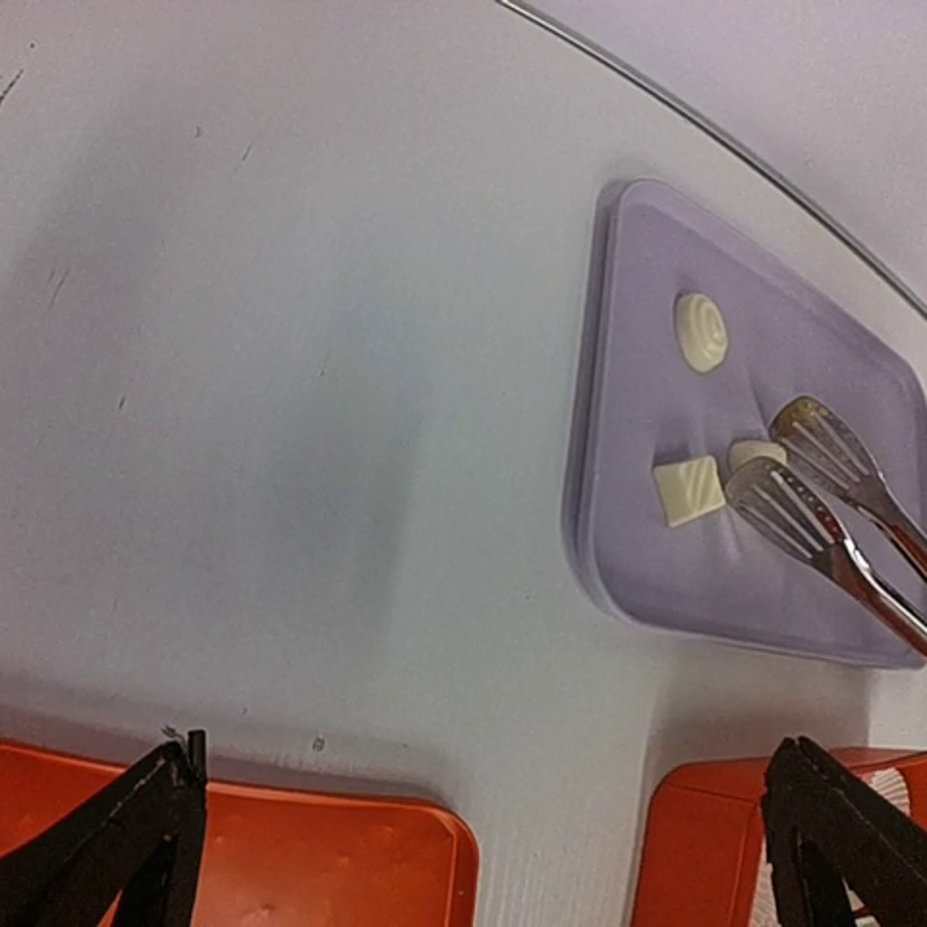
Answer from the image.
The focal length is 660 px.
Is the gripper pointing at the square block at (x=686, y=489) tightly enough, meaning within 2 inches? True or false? False.
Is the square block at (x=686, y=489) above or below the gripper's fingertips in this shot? The square block at (x=686, y=489) appears above the gripper's fingertips in the shot.
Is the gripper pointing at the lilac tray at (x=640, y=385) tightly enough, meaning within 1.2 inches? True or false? False.
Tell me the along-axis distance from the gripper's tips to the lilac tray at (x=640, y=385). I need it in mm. 208 millimetres or so.
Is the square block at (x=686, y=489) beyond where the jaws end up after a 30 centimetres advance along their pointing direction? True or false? False.
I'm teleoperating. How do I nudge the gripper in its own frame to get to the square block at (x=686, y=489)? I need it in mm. Shift 84 millimetres right, 41 millimetres down and 175 millimetres forward.
